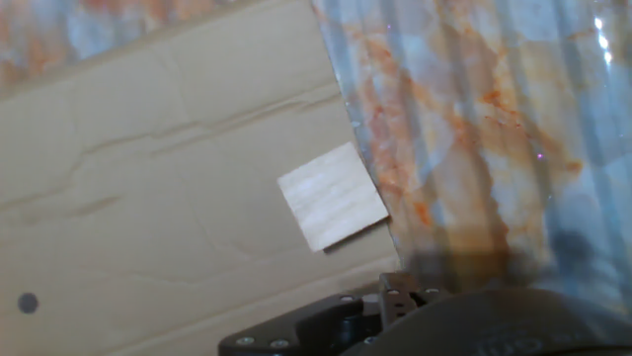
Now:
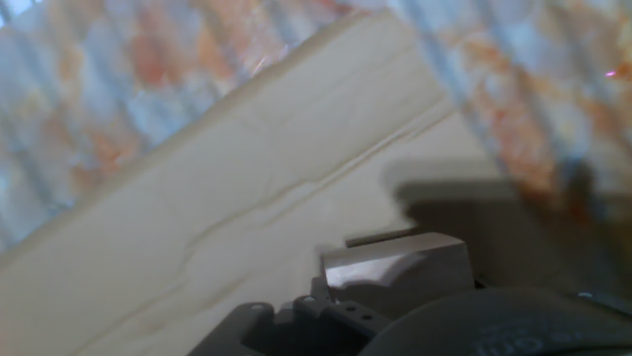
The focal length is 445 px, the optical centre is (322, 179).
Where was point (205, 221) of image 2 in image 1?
[103, 135]
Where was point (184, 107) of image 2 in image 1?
[113, 33]
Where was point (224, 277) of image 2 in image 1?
[106, 188]
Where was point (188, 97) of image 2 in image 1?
[119, 25]
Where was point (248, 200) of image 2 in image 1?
[145, 126]
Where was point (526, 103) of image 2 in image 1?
[404, 104]
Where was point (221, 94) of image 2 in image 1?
[148, 29]
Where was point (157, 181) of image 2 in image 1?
[72, 90]
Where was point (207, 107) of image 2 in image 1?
[133, 38]
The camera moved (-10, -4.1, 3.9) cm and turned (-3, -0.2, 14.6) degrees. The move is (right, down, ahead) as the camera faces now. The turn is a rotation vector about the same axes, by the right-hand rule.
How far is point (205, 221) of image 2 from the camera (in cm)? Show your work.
Match in image 1: (103, 135)
Lens distortion: small
Corrected for the turn = (103, 135) rotated by (3, 0.2, -14.6) degrees = (97, 168)
Parallax in x = 97 - 205 = -108 px
Pixels from centre = 97 - 322 = -225 px
Depth = (focal length × move right - pixels from centre × move ahead) / parallax = (445 × (-10) - (-225) × 3.9) / (-108) = (-4450 - (-877.5)) / (-108) = -3572.5 / (-108) = 33.1 cm
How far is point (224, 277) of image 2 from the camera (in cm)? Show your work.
Match in image 1: (106, 188)
Lens distortion: small
Corrected for the turn = (106, 188) rotated by (3, 0.2, -14.6) degrees = (115, 219)
Parallax in x = 115 - 224 = -109 px
Pixels from centre = 115 - 322 = -207 px
Depth = (focal length × move right - pixels from centre × move ahead) / parallax = (445 × (-10) - (-207) × 3.9) / (-109) = (-4450 - (-807.3)) / (-109) = -3642.7 / (-109) = 33.4 cm
